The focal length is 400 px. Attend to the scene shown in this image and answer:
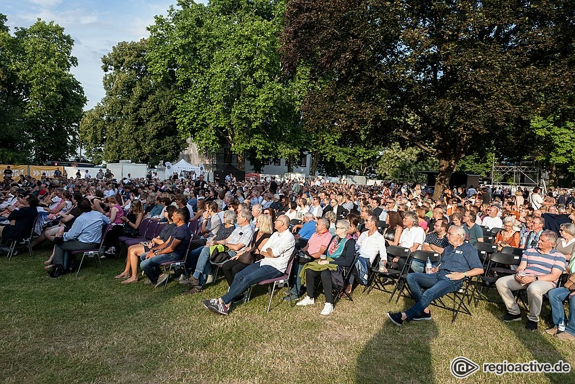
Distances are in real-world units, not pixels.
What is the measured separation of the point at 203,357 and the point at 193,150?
39.8 metres

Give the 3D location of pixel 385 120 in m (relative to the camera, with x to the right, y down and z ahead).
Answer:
(3.87, -2.82, 15.73)

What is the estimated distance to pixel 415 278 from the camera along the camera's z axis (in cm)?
537

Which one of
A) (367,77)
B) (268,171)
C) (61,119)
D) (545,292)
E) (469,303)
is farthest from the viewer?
(268,171)

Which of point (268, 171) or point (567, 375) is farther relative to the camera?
point (268, 171)

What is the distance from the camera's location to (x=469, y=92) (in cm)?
1373

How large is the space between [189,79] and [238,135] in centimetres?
621

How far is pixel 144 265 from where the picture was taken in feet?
20.0

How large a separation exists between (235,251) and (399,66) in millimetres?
10664

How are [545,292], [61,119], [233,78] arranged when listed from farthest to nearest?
[61,119] → [233,78] → [545,292]

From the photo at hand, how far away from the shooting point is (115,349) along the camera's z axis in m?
4.13

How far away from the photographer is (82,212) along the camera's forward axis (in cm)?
718

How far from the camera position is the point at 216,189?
1538cm

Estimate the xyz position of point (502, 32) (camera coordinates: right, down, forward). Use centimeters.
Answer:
(815, -601, 1513)

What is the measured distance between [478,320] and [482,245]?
5.43 ft

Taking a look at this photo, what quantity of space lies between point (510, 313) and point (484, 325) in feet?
1.58

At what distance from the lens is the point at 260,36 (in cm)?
2631

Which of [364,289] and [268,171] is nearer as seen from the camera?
[364,289]

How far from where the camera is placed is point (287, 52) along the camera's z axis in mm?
17891

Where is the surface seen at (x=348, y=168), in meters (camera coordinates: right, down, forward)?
(6.80, -2.59, 44.97)

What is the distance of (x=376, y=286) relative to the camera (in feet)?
21.7

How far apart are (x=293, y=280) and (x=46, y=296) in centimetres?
355

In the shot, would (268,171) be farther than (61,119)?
Yes
